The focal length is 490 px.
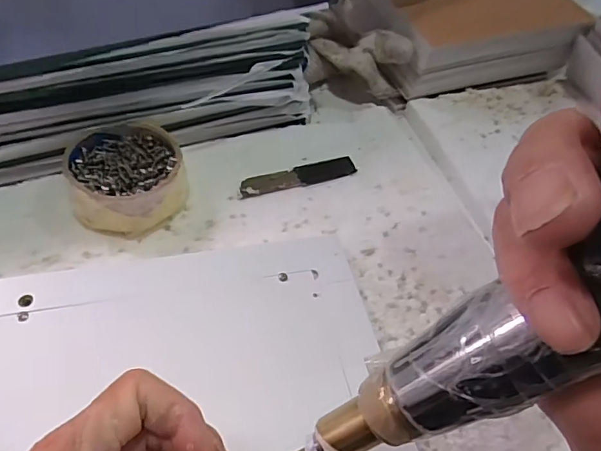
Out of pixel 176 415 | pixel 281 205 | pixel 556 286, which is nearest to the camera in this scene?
pixel 556 286

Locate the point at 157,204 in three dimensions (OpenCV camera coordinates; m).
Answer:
(-0.099, -0.014, 0.337)

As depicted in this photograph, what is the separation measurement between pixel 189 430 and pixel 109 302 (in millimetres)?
134

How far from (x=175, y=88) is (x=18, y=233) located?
6.19 inches

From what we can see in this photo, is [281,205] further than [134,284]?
Yes

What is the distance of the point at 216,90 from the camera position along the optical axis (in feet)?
1.261

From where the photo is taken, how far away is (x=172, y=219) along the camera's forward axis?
0.370m

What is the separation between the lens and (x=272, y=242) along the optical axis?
365 mm

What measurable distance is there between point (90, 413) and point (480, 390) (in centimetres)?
15.2

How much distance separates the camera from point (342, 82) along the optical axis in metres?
0.526

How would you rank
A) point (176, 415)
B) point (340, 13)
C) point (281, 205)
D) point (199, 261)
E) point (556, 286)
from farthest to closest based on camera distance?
point (340, 13) > point (281, 205) > point (199, 261) > point (176, 415) > point (556, 286)

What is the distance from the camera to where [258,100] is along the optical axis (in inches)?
16.36

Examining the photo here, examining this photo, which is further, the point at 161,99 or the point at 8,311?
the point at 161,99

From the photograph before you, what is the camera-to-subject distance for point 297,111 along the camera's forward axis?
1.491ft

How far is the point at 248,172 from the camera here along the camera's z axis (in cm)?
40.4

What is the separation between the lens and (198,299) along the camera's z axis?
1.064 feet

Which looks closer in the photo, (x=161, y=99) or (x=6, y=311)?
(x=6, y=311)

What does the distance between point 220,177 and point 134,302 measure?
5.02 inches

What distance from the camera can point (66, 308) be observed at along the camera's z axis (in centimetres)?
30.5

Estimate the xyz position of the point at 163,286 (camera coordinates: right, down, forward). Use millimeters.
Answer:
(-93, 41, 328)

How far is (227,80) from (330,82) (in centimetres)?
17.4

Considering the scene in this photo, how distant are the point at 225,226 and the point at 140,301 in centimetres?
8.8

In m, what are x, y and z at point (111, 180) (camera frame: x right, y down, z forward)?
(-0.139, -0.033, 0.354)
